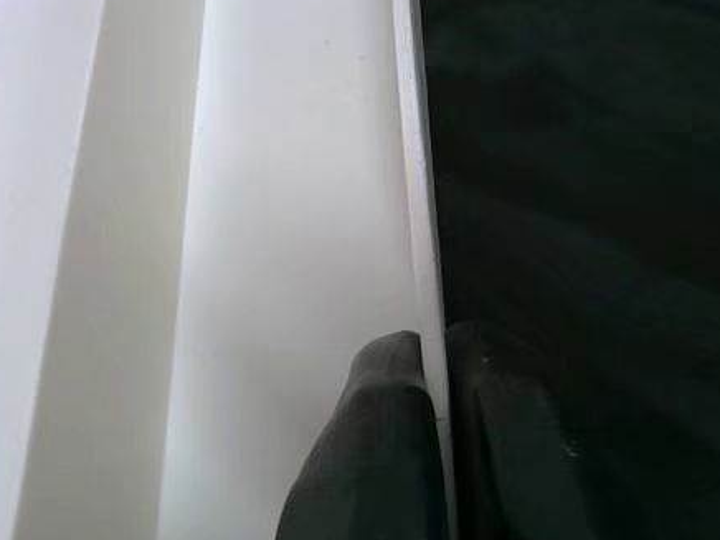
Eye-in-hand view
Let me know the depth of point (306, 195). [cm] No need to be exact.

16 centimetres

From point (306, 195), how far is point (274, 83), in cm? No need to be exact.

4 centimetres

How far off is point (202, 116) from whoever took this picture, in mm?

181 millimetres

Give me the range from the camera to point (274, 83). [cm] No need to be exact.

18 centimetres

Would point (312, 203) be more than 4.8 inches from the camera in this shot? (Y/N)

Y

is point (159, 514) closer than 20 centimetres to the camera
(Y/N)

Y

